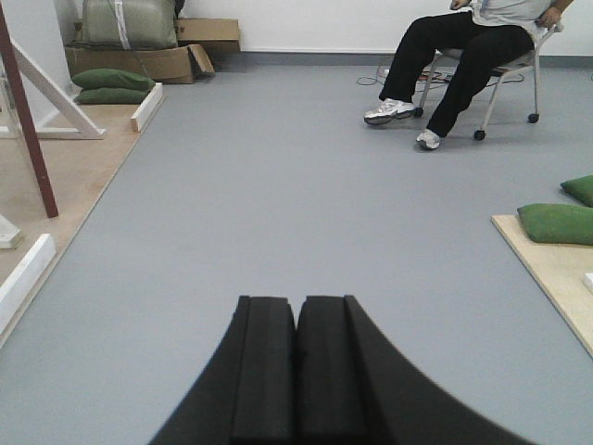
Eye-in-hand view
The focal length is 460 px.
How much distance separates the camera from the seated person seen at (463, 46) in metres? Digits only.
2.56
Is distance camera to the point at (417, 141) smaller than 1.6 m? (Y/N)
N
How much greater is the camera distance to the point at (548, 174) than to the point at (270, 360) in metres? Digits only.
2.14
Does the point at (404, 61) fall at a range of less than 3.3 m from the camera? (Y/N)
Y
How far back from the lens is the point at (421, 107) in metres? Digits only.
2.89
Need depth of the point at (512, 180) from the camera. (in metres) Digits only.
2.18
